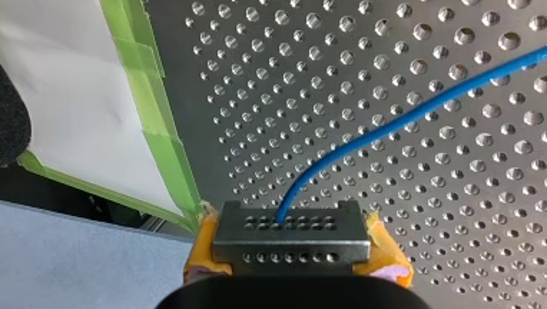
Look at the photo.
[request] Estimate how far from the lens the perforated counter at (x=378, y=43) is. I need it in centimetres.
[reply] 24 cm, roughly.
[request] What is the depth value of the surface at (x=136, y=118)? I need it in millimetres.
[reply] 394 mm.
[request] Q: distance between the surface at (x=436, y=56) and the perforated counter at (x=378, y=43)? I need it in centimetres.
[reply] approx 3 cm
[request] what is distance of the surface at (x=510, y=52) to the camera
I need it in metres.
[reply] 0.21 m or so.
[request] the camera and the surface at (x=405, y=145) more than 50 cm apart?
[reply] no
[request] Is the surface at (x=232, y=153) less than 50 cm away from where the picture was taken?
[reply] yes
